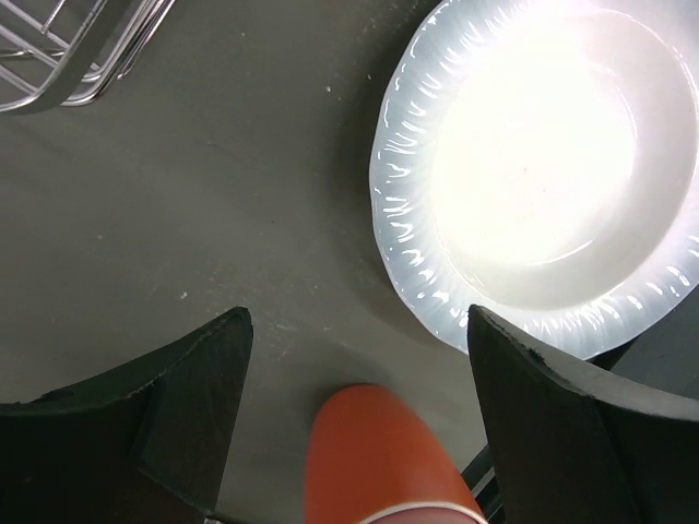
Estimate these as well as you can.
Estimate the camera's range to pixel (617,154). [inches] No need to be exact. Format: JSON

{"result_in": 9}

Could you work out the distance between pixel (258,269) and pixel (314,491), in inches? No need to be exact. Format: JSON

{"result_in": 4}

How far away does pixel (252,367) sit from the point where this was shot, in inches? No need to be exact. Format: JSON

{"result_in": 10}

